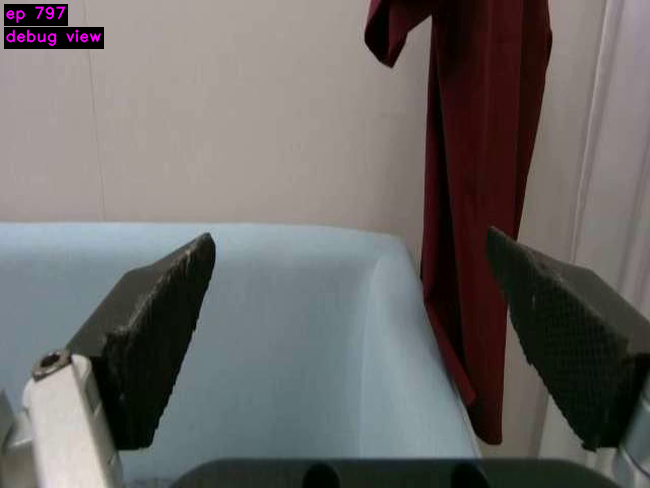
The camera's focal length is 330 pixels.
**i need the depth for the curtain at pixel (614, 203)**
71.7cm from the camera.

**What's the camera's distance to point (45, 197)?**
Somewhere near 67.8cm.

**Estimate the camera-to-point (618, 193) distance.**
Approximately 71.1cm.

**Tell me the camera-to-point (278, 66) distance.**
66.6cm from the camera.

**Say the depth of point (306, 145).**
69.5cm from the camera.

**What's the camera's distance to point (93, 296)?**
Point (93, 296) sits about 62.8cm away.

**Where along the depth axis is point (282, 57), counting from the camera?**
66.4cm, roughly.

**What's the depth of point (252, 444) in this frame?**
Its depth is about 67.7cm.

